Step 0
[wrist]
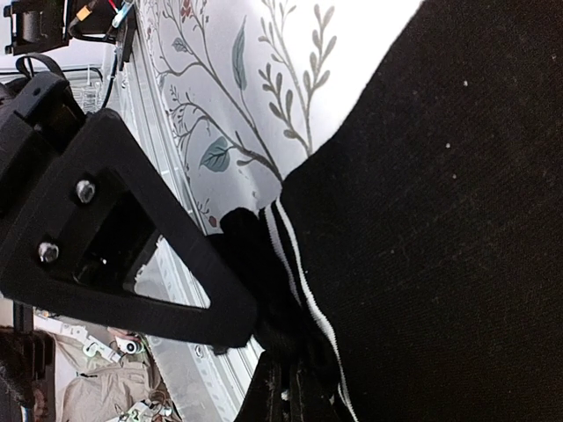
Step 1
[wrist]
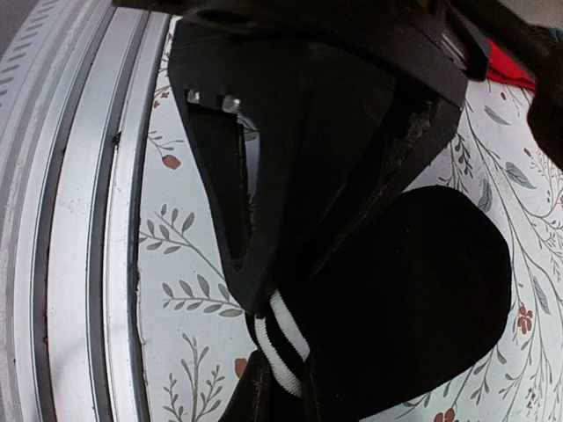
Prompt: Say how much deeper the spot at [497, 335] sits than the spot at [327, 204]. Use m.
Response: 0.050 m

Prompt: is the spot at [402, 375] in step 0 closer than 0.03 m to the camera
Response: nope

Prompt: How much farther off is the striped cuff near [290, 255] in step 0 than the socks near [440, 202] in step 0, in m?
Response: 0.042 m

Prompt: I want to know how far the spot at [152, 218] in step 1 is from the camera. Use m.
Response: 0.111 m

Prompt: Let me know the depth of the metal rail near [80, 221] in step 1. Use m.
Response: 0.106 m

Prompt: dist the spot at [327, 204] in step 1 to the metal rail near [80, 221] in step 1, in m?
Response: 0.104 m

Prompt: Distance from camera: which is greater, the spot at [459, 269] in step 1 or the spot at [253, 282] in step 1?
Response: the spot at [459, 269] in step 1

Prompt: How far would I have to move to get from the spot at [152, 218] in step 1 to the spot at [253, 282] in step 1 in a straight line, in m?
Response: 0.056 m

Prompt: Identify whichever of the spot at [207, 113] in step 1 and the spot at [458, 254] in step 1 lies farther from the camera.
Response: the spot at [458, 254] in step 1

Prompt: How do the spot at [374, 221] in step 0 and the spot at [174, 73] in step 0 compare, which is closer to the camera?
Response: the spot at [374, 221] in step 0

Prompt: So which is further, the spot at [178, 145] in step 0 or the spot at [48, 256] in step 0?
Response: the spot at [178, 145] in step 0

